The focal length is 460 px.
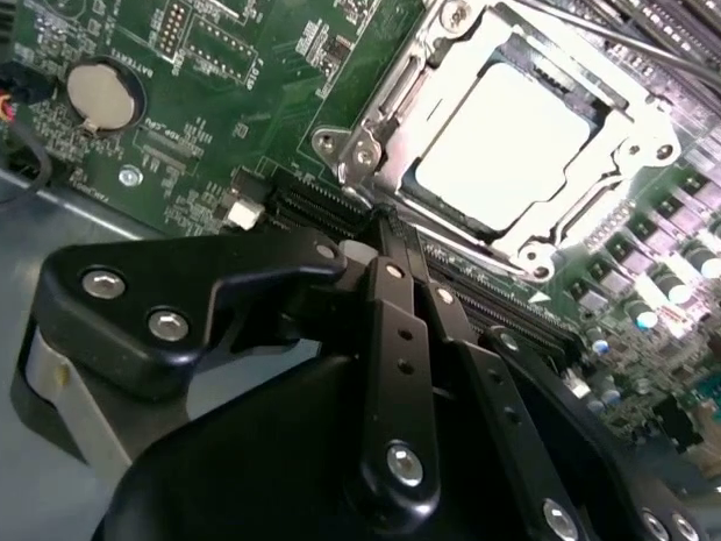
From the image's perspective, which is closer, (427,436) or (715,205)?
(427,436)

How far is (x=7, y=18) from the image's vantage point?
5.65 inches

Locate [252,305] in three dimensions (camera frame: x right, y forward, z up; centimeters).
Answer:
(-2.4, 10.2, -0.8)

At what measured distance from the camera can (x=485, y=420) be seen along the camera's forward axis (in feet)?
0.271

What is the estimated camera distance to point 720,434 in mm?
203

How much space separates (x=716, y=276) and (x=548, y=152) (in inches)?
3.28

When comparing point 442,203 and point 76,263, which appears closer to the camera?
point 76,263

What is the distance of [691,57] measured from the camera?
13.3cm

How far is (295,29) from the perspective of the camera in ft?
0.436

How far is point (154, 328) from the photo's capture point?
7.2cm

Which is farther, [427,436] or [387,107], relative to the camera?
[387,107]

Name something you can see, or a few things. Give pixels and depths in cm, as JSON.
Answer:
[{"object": "metal-framed socket", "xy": [368, 147], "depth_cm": 14.5}, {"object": "cpu", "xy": [513, 147], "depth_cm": 14.2}]

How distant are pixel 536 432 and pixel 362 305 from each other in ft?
0.145

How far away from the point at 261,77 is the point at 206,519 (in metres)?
0.124

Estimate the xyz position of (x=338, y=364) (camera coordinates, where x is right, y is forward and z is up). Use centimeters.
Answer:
(-0.4, 8.9, -1.8)

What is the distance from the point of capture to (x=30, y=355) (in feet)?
0.255

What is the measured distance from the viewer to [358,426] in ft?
0.230

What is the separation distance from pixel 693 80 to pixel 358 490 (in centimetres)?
15.1
